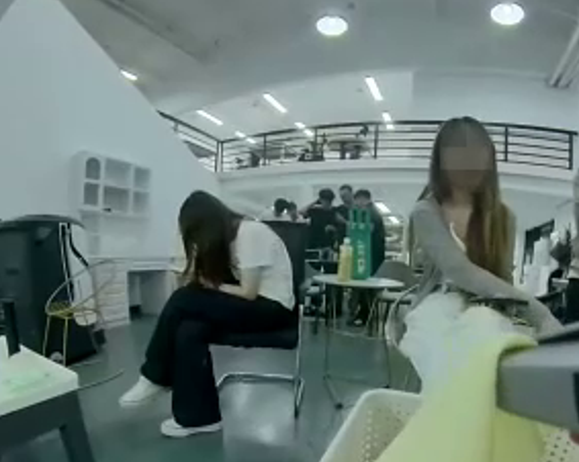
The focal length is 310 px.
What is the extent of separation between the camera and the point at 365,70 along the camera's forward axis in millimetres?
5819

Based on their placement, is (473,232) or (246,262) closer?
(473,232)

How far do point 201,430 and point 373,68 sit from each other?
6.395m

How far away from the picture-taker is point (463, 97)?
206.25 inches

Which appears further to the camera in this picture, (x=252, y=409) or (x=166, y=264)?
(x=166, y=264)

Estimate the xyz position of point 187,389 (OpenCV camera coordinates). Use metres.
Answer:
(-0.431, 0.608, 1.104)

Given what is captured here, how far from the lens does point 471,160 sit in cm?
95.5

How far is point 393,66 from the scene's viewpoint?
221.82 inches

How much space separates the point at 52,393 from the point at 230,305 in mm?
753

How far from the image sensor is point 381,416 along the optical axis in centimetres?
29.1

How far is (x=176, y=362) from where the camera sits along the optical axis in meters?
1.124

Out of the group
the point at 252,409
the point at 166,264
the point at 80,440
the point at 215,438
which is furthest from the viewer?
the point at 166,264

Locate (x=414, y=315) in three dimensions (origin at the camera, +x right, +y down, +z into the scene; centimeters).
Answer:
(42.4, 27.4, 96.1)

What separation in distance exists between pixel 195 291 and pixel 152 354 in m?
0.315

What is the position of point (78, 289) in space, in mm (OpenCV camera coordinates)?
(-1560, 336, 2081)

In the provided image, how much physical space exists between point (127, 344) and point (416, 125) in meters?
5.725

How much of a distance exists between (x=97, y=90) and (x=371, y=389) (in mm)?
4098

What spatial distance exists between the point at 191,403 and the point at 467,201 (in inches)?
51.08

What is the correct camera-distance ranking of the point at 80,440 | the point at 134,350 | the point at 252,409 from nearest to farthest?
the point at 80,440 → the point at 252,409 → the point at 134,350

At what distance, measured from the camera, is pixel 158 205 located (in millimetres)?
4135

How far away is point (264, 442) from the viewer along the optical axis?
3.512ft

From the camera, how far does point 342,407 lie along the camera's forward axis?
4.511 feet

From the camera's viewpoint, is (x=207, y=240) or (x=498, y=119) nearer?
(x=207, y=240)
